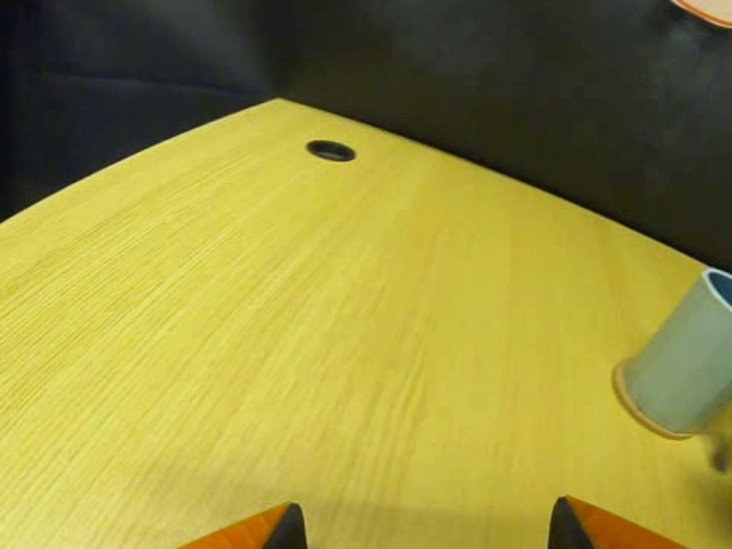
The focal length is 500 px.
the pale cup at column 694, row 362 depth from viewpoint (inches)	10.3
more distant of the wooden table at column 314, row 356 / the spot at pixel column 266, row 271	spot at pixel column 266, row 271
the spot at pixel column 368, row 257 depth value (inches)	14.2
